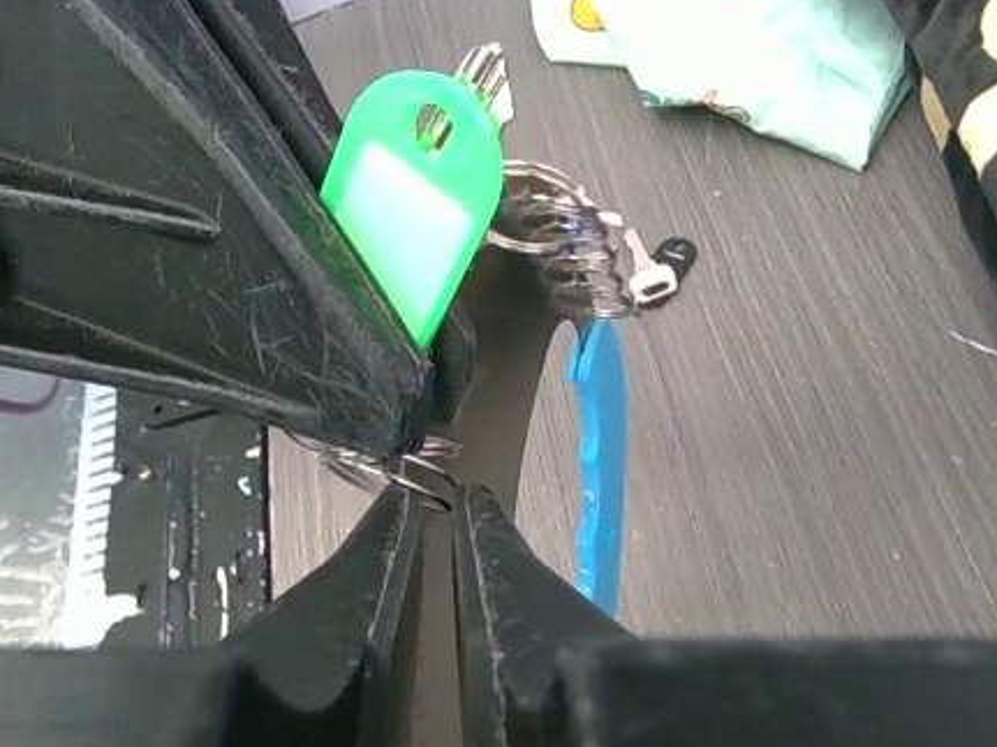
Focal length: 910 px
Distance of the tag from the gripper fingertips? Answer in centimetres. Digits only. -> 5.7
